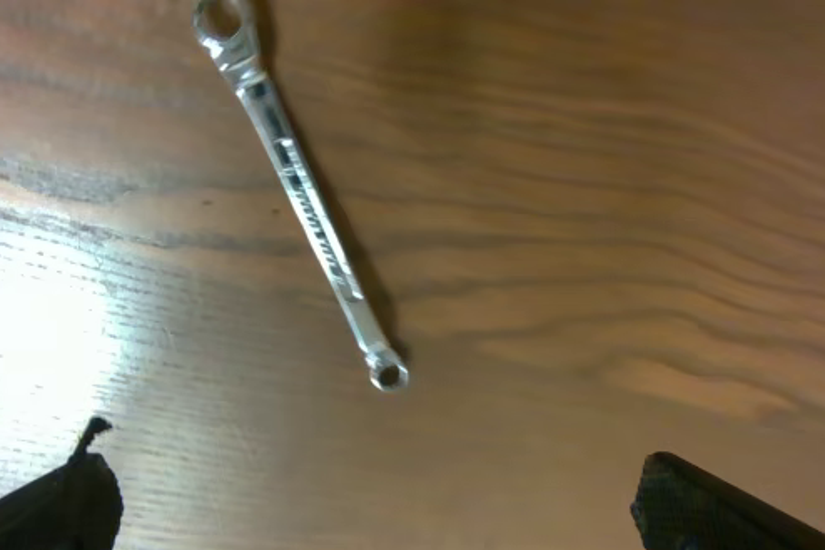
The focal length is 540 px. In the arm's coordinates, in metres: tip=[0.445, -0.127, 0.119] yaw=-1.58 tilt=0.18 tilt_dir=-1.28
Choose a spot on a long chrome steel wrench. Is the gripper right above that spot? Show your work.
Long chrome steel wrench: at (234, 49)
Spot straight below the gripper: (316, 266)
Offset right in the image ≈ -0.025 m
Offset up in the image ≈ 0.079 m
Image right, in the arm's axes = (cos(yaw), sin(yaw)) = (cos(-1.58), sin(-1.58)) = (-0.009, -1.000)
Image up, in the arm's axes = (-sin(yaw), cos(yaw)) = (1.000, -0.009)
Move = offset right × image right + offset up × image up = -0.025 × (-0.009, -1.000) + 0.079 × (1.000, -0.009) = (0.079, 0.024) m
New position = tip + move = (0.445, -0.127) + (0.079, 0.024) = (0.524, -0.103) m
Distance to move = √(0.079² + 0.024²) = 0.083 m
Lined up (within 0.02 m)? 0.083 ≥ 0.02, so no
